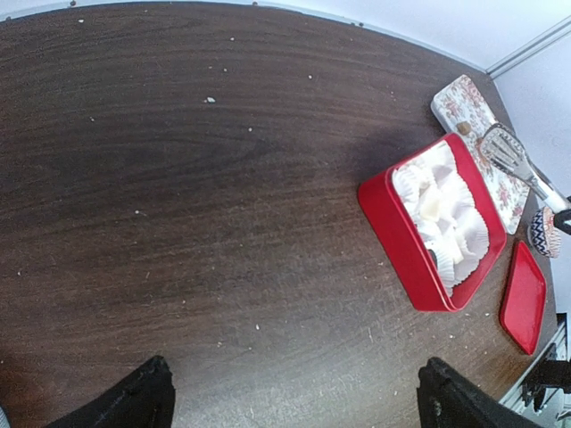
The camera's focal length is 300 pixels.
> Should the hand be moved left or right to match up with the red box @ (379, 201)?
right
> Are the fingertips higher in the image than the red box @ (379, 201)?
no
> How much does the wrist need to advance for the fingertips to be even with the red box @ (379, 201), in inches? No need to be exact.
9
